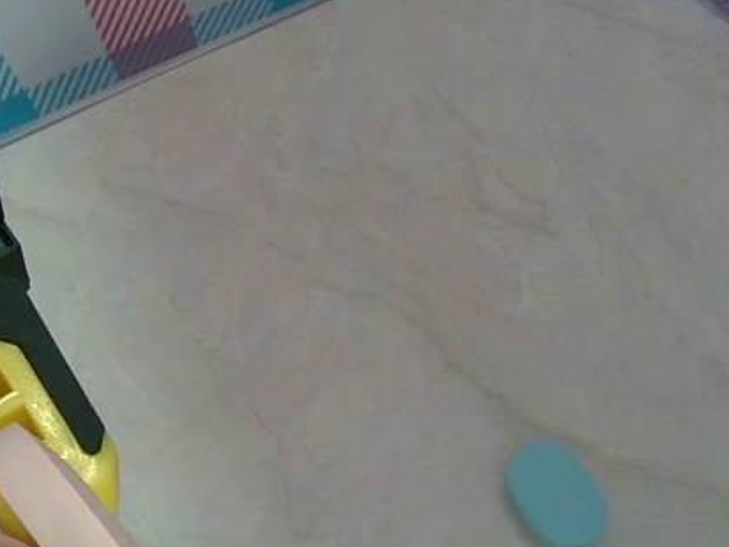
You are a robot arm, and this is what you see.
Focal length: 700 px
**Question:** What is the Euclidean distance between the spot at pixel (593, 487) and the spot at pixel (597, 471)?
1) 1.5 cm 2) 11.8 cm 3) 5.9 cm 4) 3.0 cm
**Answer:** 4

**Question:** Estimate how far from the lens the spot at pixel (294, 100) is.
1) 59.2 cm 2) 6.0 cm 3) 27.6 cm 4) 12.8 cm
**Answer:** 1

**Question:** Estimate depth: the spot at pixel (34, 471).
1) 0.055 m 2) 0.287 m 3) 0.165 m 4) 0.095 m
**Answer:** 4

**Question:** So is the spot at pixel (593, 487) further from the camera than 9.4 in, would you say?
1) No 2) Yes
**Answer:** 2

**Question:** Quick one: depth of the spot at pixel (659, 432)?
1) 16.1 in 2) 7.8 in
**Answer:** 1

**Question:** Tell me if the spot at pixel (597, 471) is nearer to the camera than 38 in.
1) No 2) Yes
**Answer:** 2

